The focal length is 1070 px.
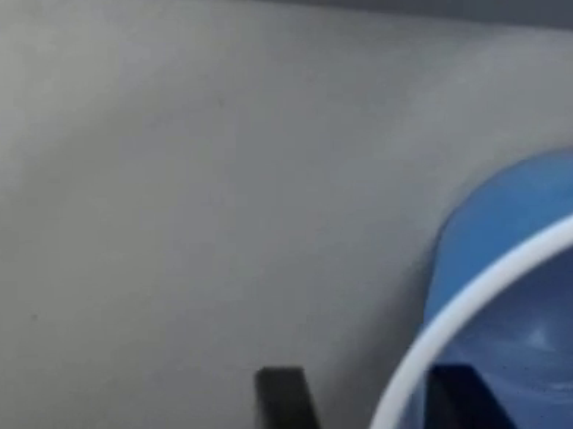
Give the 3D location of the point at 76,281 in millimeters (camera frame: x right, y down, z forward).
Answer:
(-52, 17, 261)

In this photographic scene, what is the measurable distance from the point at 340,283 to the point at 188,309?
1.48 inches

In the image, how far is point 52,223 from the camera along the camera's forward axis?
258mm

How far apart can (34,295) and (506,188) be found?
11.6 centimetres

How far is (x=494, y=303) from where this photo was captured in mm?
250

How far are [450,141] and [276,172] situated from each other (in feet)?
0.130

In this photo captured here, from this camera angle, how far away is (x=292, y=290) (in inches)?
10.14

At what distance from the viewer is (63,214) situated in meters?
0.257

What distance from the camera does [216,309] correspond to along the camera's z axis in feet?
0.853

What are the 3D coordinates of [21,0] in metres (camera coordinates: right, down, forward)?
(-0.061, -0.049, 0.247)

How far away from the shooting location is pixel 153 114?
25.1 centimetres

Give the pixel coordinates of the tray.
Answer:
(137,232)

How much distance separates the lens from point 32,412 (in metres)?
0.269

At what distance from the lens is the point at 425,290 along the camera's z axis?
256 mm

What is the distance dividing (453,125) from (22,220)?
104 mm
